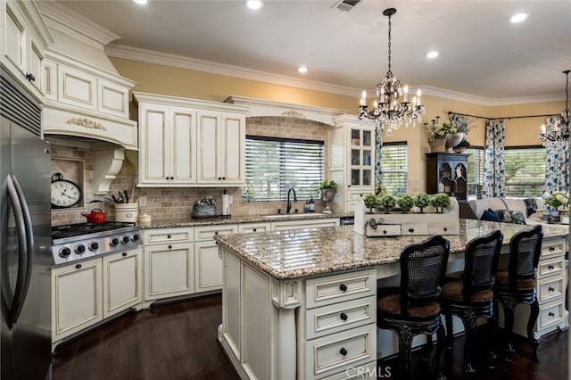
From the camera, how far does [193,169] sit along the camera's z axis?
384cm

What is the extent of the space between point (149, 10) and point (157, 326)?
10.1 ft

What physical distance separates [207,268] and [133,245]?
2.93 ft

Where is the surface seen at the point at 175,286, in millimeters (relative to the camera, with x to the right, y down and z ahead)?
(-1267, 1113, 3498)

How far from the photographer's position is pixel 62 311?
2.52 metres

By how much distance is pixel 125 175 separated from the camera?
374 cm

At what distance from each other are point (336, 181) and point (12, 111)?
415cm

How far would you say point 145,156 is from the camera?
3570 mm

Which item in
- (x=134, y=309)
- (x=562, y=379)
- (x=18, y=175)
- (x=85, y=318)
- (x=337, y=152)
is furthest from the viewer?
(x=337, y=152)

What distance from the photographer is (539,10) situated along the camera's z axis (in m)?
3.03

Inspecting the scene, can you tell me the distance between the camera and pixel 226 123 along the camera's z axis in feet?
13.3

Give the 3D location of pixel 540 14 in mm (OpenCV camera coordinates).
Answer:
(2608, -1795, 3115)

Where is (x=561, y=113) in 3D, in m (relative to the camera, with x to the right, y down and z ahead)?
(5.38, -1.49, 5.93)

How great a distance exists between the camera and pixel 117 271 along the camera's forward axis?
9.89 ft

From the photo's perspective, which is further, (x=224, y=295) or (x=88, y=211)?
(x=88, y=211)

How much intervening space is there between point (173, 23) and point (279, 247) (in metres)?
2.67

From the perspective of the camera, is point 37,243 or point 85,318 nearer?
point 37,243

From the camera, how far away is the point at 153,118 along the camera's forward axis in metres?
3.61

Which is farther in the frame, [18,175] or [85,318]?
[85,318]

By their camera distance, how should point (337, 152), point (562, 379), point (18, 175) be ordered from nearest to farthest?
point (18, 175) < point (562, 379) < point (337, 152)

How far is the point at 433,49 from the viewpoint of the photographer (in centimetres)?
392

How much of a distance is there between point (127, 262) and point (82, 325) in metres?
0.65

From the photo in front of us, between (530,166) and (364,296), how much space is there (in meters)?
6.63
